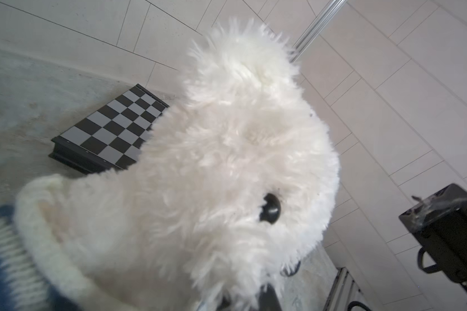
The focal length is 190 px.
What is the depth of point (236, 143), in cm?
8.4
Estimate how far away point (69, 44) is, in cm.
40.6
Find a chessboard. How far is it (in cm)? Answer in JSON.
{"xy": [101, 143], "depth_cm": 32.3}
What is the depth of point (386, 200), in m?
0.624
